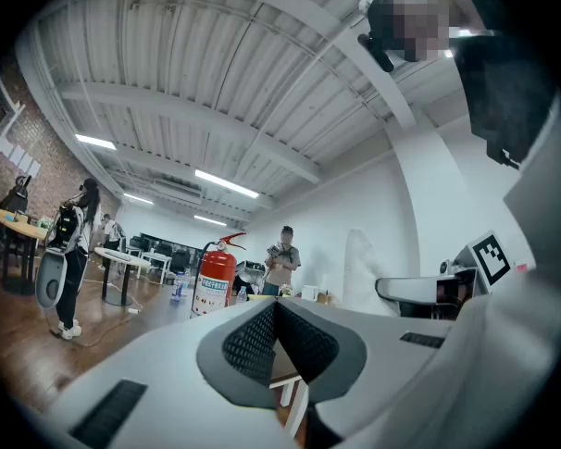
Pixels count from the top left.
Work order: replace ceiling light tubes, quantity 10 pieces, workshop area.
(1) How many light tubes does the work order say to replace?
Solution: 10 pieces
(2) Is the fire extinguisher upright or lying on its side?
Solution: Upright
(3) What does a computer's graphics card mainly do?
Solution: It produces the images that are shown on the screen.
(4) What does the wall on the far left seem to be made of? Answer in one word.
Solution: Brick
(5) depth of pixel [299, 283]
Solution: Around 2.56 metres
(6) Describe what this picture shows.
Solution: A wide-angle view from a gripper shows a large room with a white ceiling, a red fire extinguisher, tables and several people.
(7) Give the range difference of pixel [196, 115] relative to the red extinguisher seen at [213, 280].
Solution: Around 1.02 metres
